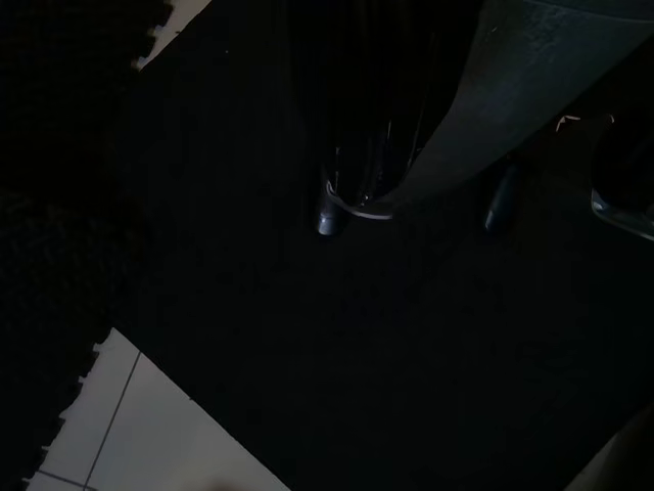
Operator: 30 cm: is the surface at (206, 252) farther than that from the camera? Return JSON.
Robot: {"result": true}
Operator: If I'm looking through this camera, how far away is the surface at (418, 365) in centimeters? Return JSON.
Robot: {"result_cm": 62.1}
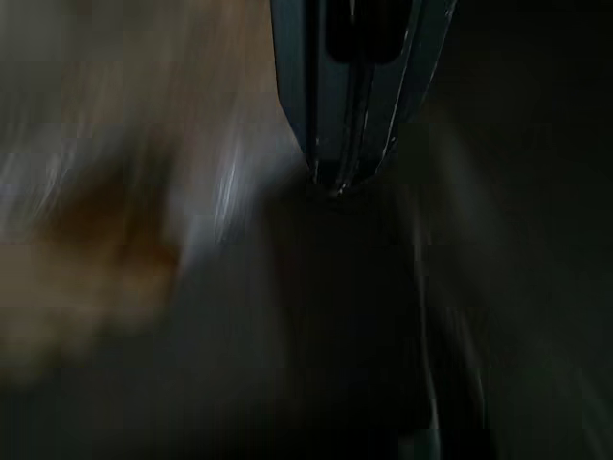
Operator: 4 cm: is the surface at (318, 128) farther than that from the camera? Return JSON.
Robot: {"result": true}
Operator: If I'm looking through this camera, how far away is the surface at (391, 101) in centimeters? Return JSON.
Robot: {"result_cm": 7.1}
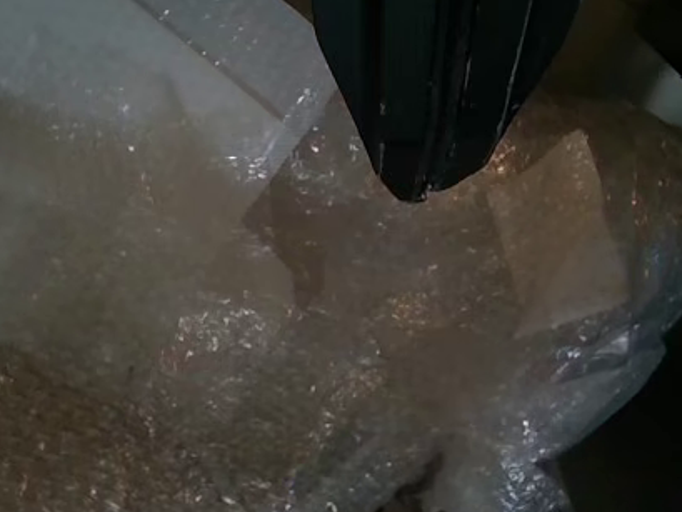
Operator: 100 cm: is the surface at (611, 367) farther than that from the camera? Return JSON.
Robot: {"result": false}
Operator: If I'm looking through this camera, how far away is the surface at (80, 351) in centimeters? Return JSON.
Robot: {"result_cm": 32.7}
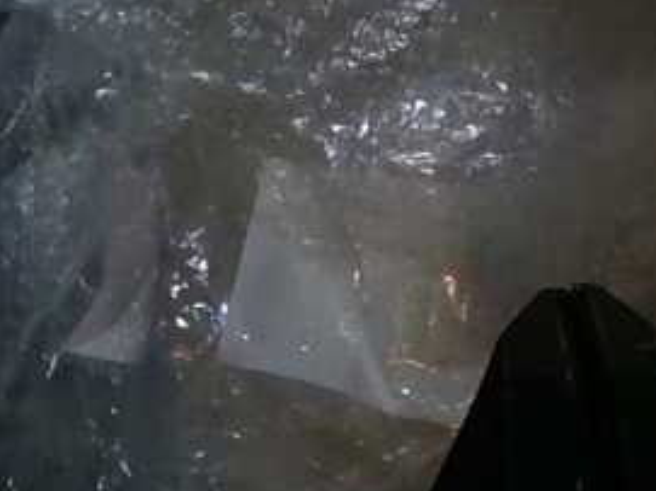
Operator: 60 cm: is the surface at (642, 228) farther than that from the camera? Return JSON.
Robot: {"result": false}
Operator: If I'm looking through this camera, how far away is the surface at (313, 281) in centimeters? Return JSON.
Robot: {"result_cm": 37.4}
